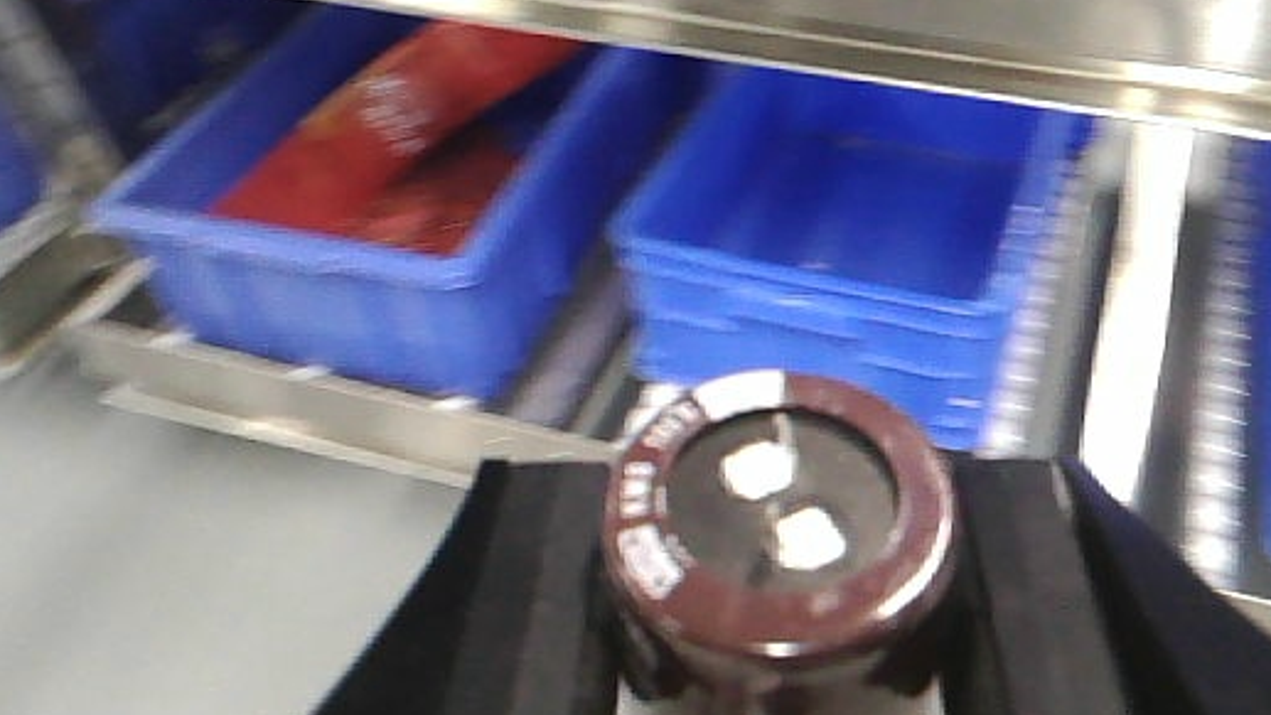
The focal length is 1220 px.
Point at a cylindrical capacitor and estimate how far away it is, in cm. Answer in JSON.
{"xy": [783, 504], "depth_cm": 11.0}
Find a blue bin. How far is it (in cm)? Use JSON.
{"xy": [832, 227], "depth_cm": 131.6}
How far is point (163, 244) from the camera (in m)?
1.099
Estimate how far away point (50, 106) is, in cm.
107.5
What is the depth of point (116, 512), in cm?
135.2
